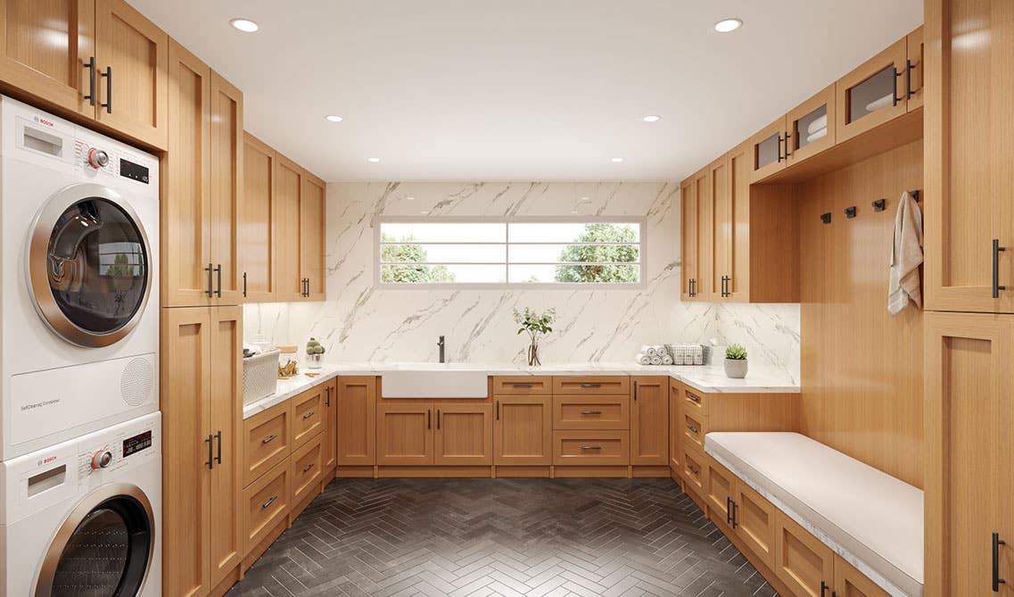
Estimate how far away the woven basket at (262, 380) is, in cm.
309.2
